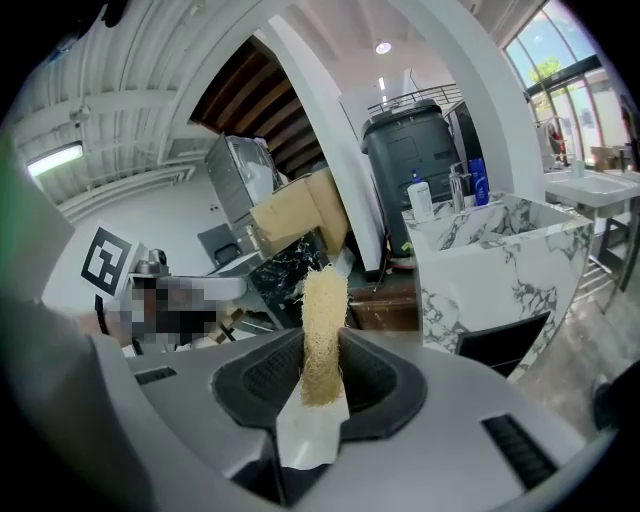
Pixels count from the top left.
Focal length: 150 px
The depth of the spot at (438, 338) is 28.6 centimeters.
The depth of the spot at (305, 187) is 71.3 centimeters.
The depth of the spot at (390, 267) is 107.8 centimeters.
